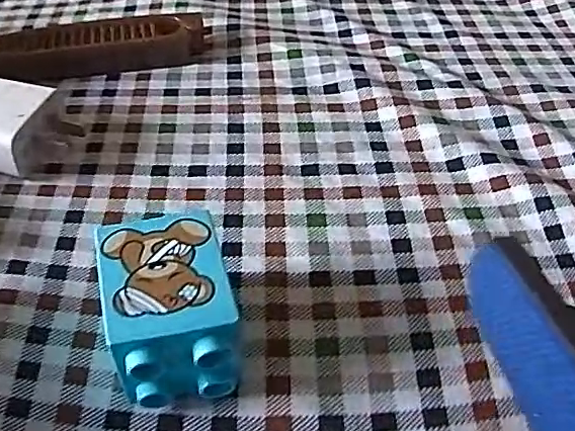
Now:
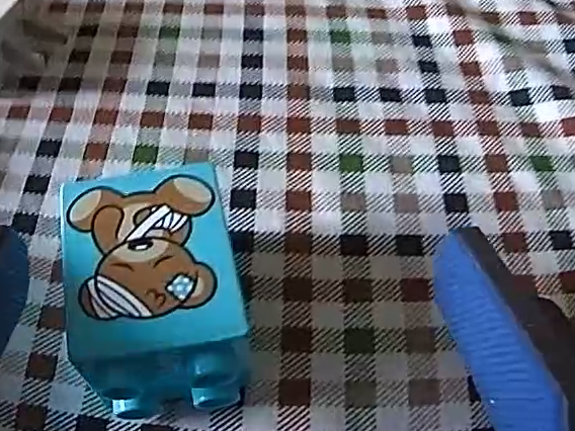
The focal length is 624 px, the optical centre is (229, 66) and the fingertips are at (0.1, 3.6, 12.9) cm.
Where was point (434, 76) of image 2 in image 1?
[383, 153]
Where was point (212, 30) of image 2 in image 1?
[202, 125]
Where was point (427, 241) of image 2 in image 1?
[379, 274]
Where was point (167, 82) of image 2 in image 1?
[168, 166]
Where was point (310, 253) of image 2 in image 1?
[285, 286]
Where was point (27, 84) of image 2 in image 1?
[53, 169]
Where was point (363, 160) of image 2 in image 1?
[326, 218]
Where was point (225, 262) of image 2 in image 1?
[221, 275]
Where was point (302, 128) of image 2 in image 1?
[276, 197]
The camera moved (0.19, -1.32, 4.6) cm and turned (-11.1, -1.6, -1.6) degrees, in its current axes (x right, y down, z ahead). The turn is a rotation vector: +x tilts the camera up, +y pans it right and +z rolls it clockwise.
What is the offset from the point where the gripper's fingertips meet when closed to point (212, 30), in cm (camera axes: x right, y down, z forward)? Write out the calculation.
In image 1: (202, 125)
Lens distortion: small
Corrected for the turn = (202, 125) rotated by (11.1, 1.6, 1.6) degrees = (220, 3)
Parallax in y = 3 - 30 = -27 px
Pixels from centre = 3 - 66 = -63 px
Depth = (focal length · move down - pixels from centre · move ahead) / parallax = (624 · (-1.32) - (-63) · 4.6) / (-27) = (-823.68 - (-289.8)) / (-27) = -533.88 / (-27) = 19.8 cm
Right of the camera = (x - centre x) · depth / focal length = (212 - 229) · 19.8 / 624 = -0.5 cm
Down from the camera = (y - centre y) · depth / focal length = (30 - 66) · 19.8 / 624 = -1.1 cm
Offset = (right, down, depth) - fingertips = (-0.5, -1.1, 19.8) - (0.1, 3.6, 12.9) = (-0.6, -4.7, 6.9) cm
Between the fingers? no
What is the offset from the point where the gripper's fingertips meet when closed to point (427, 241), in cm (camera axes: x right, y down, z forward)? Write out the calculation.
In image 1: (379, 274)
Lens distortion: significant, but it mostly cancels in the depth
Corrected for the turn = (379, 274) rotated by (11.1, 1.6, 1.6) degrees = (386, 151)
Parallax in y = 151 - 241 = -90 px
Pixels from centre = 151 - 66 = 85 px
Depth = (focal length · move down - pixels from centre · move ahead) / parallax = (624 · (-1.32) - 85 · 4.6) / (-90) = (-823.68 - 391) / (-90) = -1214.68 / (-90) = 13.5 cm
Right of the camera ≈ 4.6 cm
Down from the camera ≈ 4.1 cm
Offset = (right, down, depth) - fingertips = (4.6, 4.1, 13.5) - (0.1, 3.6, 12.9) = (4.5, 0.5, 0.6) cm
Between the fingers? maybe
